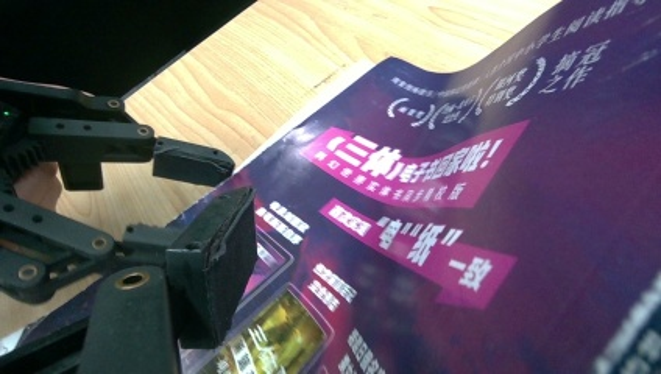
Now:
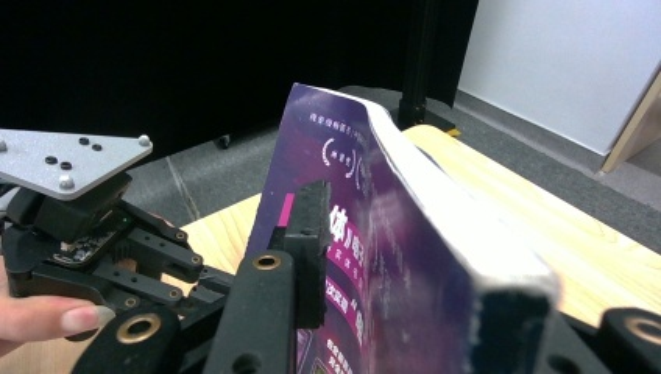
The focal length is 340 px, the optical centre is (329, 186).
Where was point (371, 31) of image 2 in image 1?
out of view
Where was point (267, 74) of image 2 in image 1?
out of view
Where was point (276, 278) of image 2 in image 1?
on the gripper
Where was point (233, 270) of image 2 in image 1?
[198, 124]
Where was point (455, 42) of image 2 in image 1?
out of view
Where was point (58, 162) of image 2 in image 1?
out of view
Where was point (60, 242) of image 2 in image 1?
out of view
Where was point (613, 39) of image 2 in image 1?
out of view
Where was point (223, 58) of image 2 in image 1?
out of view
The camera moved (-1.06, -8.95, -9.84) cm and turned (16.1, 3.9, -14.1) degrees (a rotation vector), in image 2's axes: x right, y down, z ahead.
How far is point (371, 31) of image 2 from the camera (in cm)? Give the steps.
In image 1: out of view, so can't triangulate
Depth by eye ~ 154.6 cm
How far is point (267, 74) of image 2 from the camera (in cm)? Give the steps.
In image 1: out of view, so can't triangulate
Depth by eye ~ 140.1 cm
